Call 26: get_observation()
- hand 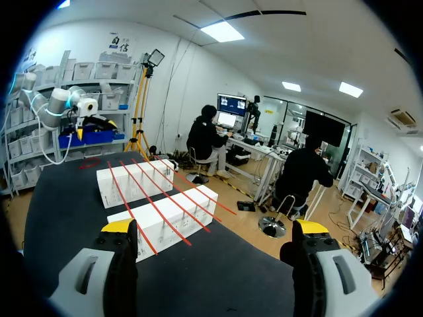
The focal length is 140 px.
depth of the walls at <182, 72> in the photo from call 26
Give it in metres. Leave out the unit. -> 2.43
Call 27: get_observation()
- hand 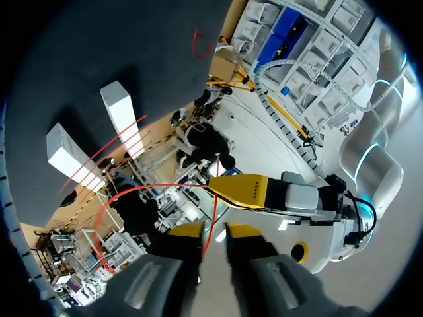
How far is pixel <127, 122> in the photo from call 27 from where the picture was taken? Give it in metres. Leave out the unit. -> 0.32
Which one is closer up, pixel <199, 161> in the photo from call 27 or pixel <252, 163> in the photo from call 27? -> pixel <199, 161> in the photo from call 27
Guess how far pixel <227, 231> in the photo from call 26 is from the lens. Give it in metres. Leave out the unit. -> 0.38
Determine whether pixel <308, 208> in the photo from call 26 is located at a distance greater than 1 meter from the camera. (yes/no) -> yes
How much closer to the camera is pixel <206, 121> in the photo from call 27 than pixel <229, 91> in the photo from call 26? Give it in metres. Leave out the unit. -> 1.06
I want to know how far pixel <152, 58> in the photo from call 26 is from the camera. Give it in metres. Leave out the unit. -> 1.28
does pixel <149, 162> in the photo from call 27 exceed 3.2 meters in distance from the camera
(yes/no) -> no
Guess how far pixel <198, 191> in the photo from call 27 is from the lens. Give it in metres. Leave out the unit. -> 5.71
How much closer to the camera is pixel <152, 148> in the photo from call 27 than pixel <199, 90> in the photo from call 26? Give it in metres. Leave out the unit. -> 0.78
